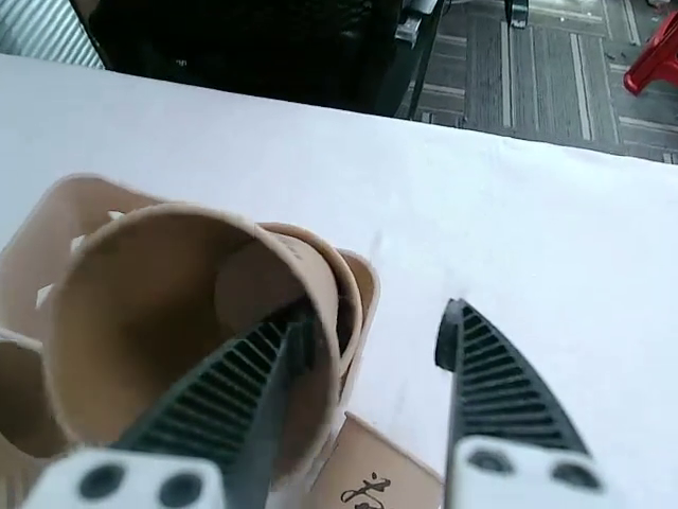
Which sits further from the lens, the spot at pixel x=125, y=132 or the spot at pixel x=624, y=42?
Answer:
spot at pixel x=624, y=42
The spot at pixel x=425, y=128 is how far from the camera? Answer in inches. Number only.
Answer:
17.2
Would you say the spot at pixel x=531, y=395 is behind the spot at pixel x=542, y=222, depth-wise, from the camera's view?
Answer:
No.
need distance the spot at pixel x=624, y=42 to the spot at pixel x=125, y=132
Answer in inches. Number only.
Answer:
68.0
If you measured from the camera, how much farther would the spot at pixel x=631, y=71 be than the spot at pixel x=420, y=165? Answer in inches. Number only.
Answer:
42.3
